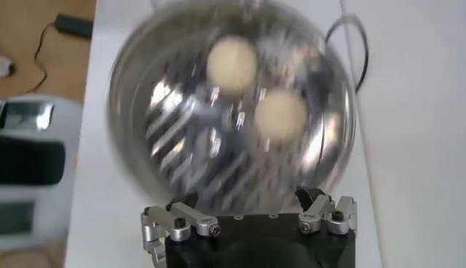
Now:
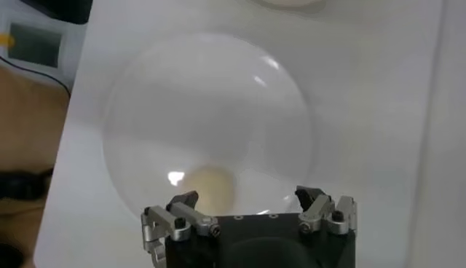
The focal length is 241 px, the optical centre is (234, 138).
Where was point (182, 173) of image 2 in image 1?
out of view
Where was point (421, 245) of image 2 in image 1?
out of view
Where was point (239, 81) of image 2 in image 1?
out of view
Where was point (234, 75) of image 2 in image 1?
out of view
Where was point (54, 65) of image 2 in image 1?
[28, 232]
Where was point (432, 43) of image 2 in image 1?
[363, 193]
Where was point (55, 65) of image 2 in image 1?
[30, 232]
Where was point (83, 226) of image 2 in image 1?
out of view
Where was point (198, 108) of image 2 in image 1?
out of view
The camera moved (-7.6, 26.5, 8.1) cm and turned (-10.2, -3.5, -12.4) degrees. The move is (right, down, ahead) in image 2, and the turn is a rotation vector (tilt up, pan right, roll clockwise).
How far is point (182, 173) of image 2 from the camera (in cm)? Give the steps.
In image 1: out of view, so can't triangulate
Depth ≈ 37.3 cm
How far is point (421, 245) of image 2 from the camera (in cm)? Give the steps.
In image 1: out of view, so can't triangulate
Depth ≈ 42.1 cm
